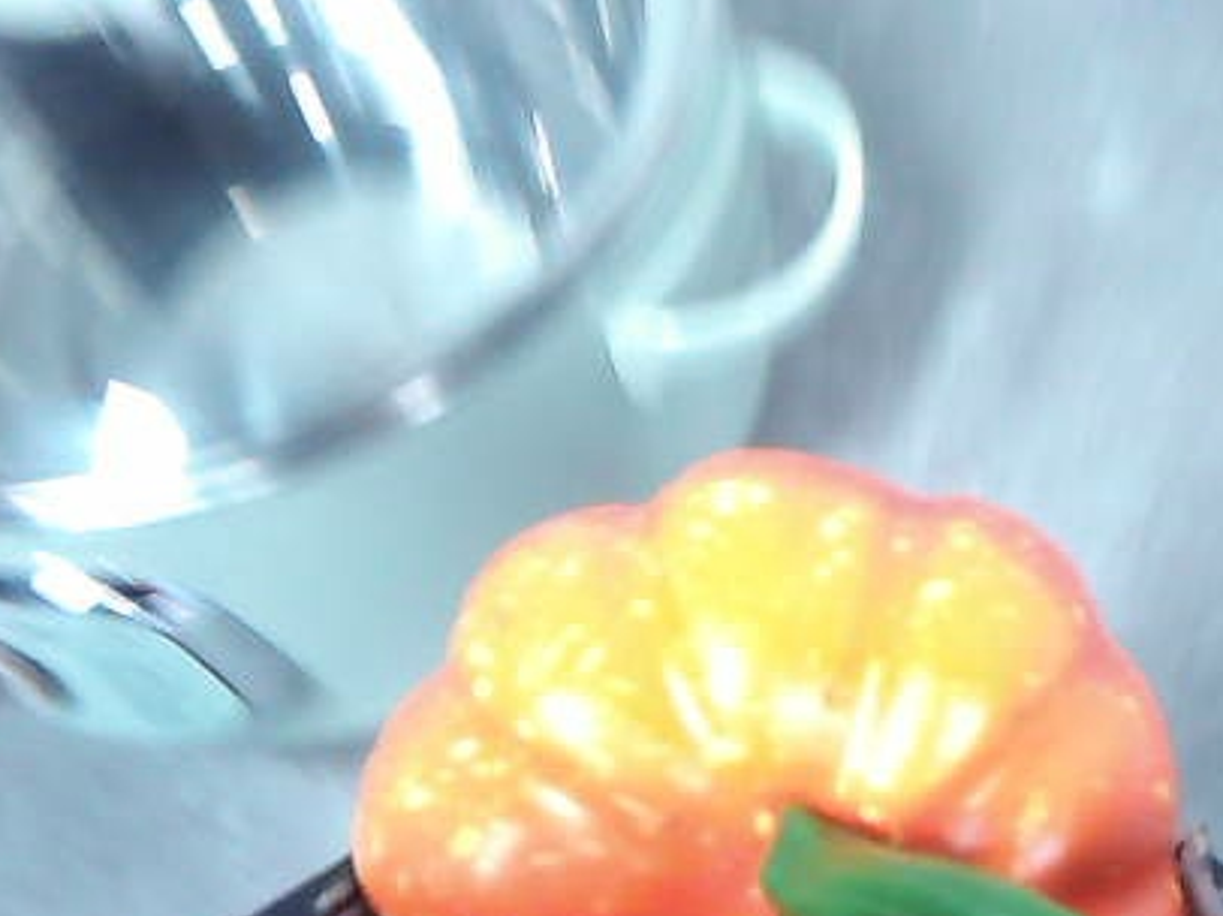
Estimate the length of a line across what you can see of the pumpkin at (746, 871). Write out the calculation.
Real size ≈ 6.3 cm
Edges: (367, 897), (1173, 843)
Apparent size = sqrt((1173 - 367)^2 + (897 - 843)^2) = 808 px
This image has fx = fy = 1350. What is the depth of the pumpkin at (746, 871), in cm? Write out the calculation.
Distance from the camera = focal length * real size / apparent size = 1350 * 6.3 / 808 = 10.5 cm
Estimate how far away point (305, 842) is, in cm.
35.9
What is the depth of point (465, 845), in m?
0.100
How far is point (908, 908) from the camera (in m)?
0.093
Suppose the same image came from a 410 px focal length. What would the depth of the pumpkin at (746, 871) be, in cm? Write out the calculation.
Distance from the camera = focal length * real size / apparent size = 410 * 6.3 / 808 = 3.2 cm
